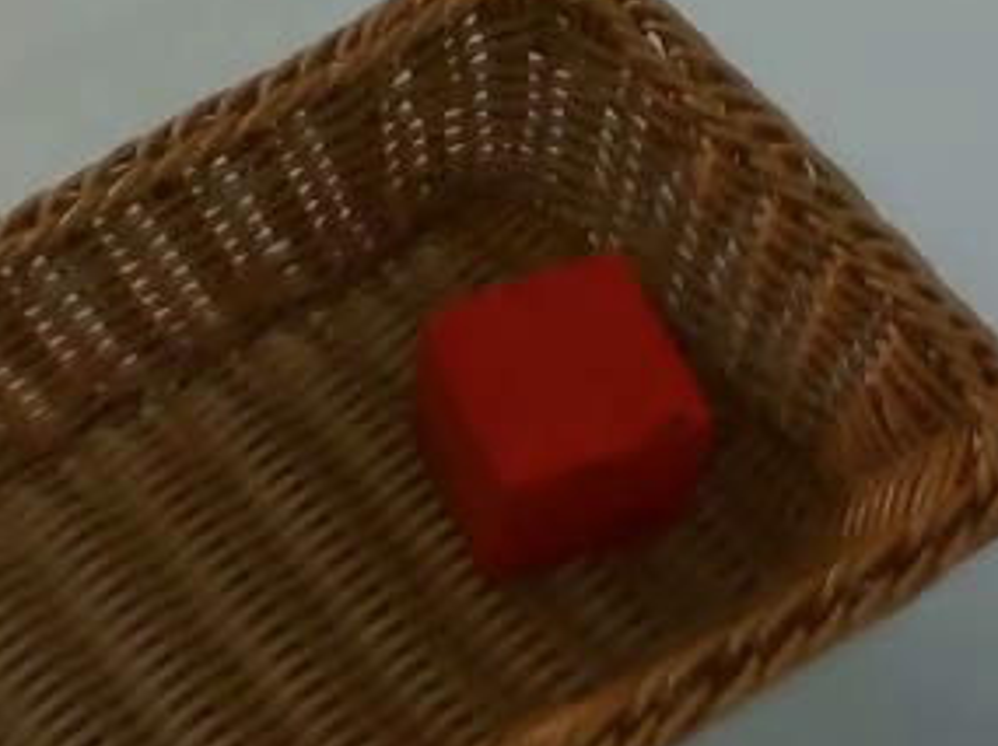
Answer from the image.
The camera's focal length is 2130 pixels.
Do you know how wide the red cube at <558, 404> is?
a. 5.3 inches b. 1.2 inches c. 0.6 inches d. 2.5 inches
d
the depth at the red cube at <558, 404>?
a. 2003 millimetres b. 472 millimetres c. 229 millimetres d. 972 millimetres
b
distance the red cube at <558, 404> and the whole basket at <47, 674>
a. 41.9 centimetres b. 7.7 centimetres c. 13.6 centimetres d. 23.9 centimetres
c
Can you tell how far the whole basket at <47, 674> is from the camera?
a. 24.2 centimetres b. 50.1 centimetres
b
